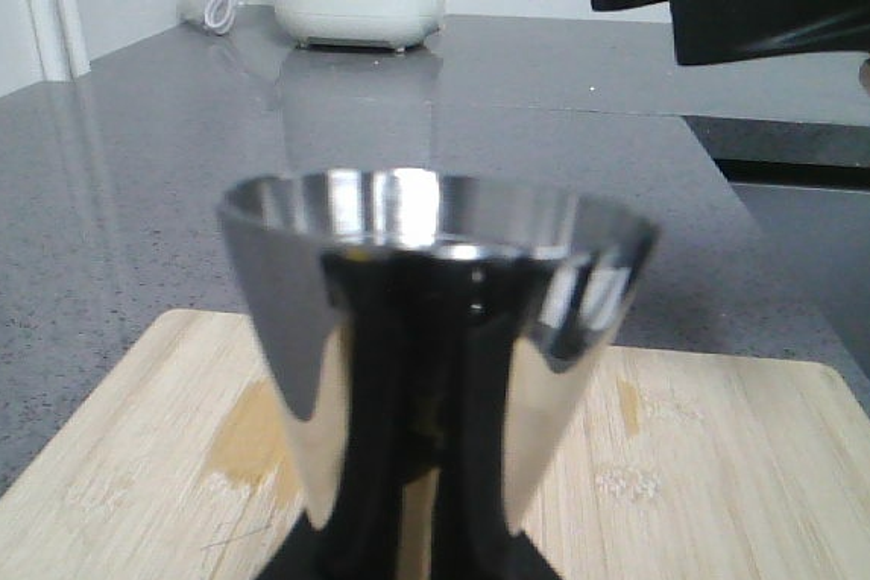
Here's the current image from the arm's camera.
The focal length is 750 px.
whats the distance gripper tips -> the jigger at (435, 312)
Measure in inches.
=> I estimate 2.7 in.
